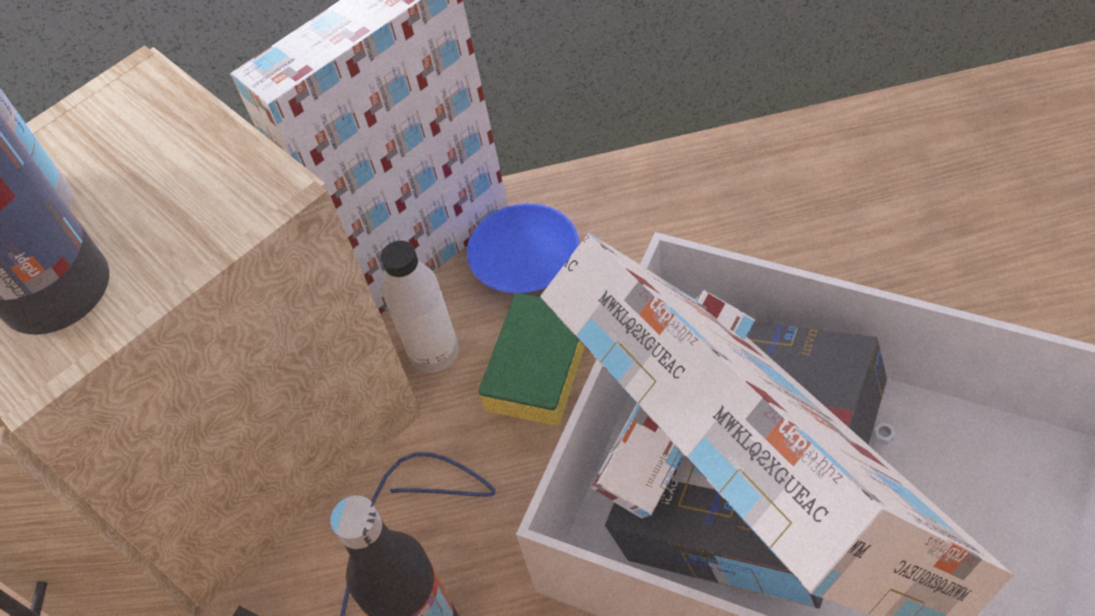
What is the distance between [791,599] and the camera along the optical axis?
0.830 meters

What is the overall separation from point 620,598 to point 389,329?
38.0 cm

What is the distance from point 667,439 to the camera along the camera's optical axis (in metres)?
0.836

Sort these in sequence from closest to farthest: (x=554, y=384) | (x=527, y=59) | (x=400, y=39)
(x=400, y=39) < (x=554, y=384) < (x=527, y=59)

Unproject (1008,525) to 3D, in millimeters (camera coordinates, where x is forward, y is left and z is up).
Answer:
(889, -375, -177)

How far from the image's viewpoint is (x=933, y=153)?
1123mm

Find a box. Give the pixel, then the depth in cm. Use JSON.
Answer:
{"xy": [384, 124], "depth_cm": 93.4}

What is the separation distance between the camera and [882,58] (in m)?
1.488

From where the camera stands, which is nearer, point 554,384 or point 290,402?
point 290,402

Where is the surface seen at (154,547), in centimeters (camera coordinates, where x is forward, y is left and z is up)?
(83.5, 30.1, -18.3)

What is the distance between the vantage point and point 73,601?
87.8 cm

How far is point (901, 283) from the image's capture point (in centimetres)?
103.7

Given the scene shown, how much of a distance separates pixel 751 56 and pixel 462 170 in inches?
22.06

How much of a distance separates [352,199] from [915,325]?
492 millimetres

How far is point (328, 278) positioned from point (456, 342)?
25.1 cm

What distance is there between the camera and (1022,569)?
0.867 metres

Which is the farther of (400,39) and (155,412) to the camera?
(400,39)

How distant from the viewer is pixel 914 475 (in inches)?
36.33
